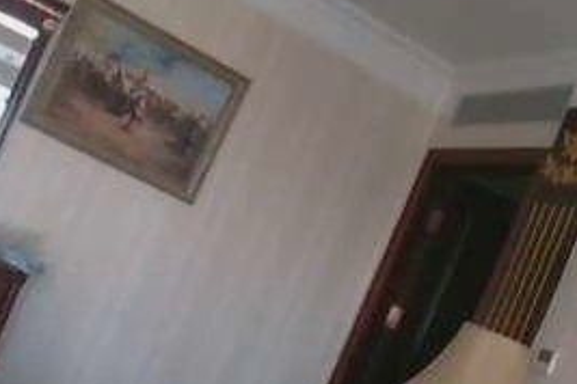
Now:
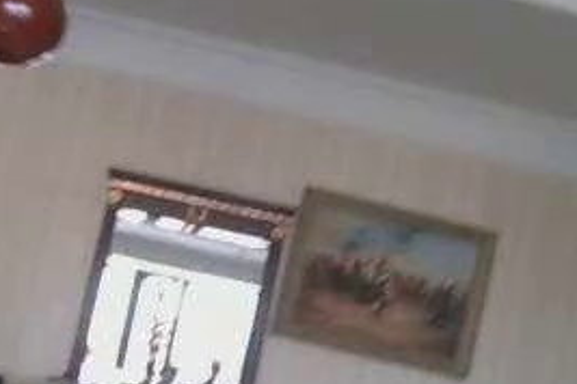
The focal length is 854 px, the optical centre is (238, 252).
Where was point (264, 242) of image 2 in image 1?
[32, 31]
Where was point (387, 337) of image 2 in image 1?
[130, 150]
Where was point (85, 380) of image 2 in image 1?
out of view
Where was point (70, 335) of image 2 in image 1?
out of view
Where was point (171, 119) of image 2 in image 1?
out of view
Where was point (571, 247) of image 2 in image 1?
[311, 108]
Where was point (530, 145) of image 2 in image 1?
[299, 7]
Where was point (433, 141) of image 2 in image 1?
out of view
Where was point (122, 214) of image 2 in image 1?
out of view
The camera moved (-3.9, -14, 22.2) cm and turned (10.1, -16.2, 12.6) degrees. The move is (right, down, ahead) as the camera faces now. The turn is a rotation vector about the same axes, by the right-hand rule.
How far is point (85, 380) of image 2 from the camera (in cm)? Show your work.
Match in image 1: out of view, so can't triangulate
Depth ≈ 325.1 cm
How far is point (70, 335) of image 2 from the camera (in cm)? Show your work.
Match in image 1: out of view, so can't triangulate
Depth ≈ 334.3 cm
